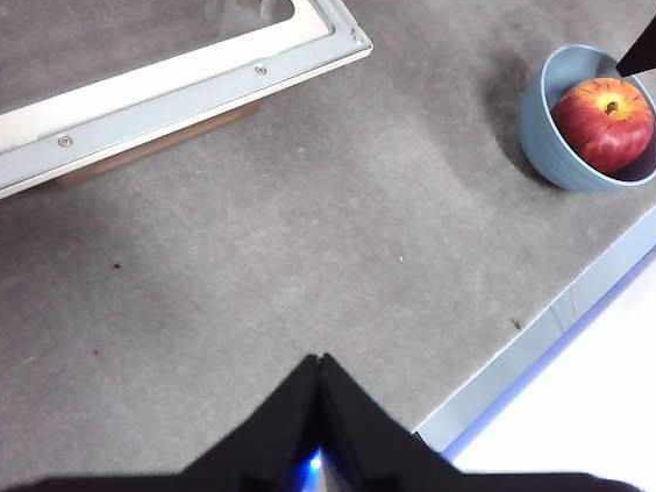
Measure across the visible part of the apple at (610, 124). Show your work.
True size ~ 7.2 cm
Opposite edges: (573, 87), (641, 155)
Size in pixels = sqrt((641 - 573)**2 + (155 - 87)**2) = 96 px
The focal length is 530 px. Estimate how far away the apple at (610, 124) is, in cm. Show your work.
Distance from the camera = focal length * true size / size in pixels = 530 * 7.2 / 96 = 39.8 cm
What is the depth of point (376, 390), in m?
0.333
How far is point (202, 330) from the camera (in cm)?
30.8
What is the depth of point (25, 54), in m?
0.323
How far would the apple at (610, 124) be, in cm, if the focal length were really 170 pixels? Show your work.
Distance from the camera = focal length * true size / size in pixels = 170 * 7.2 / 96 = 12.8 cm
